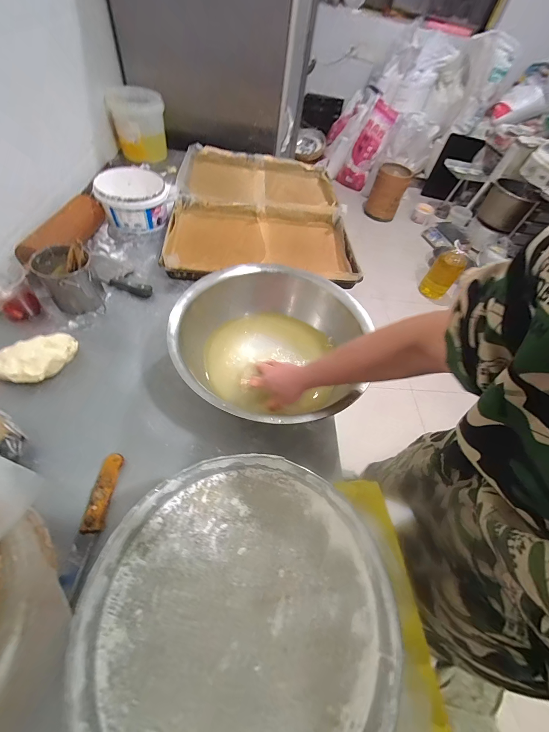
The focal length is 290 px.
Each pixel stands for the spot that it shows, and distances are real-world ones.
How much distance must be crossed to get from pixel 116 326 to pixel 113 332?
0.02 m

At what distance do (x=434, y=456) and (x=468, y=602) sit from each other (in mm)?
196

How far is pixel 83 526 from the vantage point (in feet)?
1.53

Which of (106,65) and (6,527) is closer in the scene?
(6,527)

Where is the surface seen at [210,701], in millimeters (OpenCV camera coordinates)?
(-61, 318, 272)

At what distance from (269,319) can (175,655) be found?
2.000 feet

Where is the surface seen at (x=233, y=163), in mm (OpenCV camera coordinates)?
(-179, -886, 1279)

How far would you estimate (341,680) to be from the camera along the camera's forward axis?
0.946ft

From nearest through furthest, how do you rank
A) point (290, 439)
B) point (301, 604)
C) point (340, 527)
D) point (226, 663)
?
point (226, 663)
point (301, 604)
point (340, 527)
point (290, 439)

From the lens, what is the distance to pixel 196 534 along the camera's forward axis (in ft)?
1.18

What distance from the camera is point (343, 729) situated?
10.48 inches

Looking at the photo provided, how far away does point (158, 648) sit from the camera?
0.29m

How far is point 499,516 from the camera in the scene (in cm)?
27.3

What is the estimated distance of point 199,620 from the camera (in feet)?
1.01

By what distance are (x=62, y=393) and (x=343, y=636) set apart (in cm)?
65.5

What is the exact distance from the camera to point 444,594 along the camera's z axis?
401 mm

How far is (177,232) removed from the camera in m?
0.85

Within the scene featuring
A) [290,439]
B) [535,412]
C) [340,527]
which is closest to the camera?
[535,412]

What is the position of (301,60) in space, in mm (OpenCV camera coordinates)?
(179, -2048, 1965)

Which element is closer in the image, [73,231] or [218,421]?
[218,421]

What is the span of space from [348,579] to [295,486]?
121mm

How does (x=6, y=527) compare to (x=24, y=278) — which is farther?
(x=24, y=278)

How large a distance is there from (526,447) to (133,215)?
1056mm
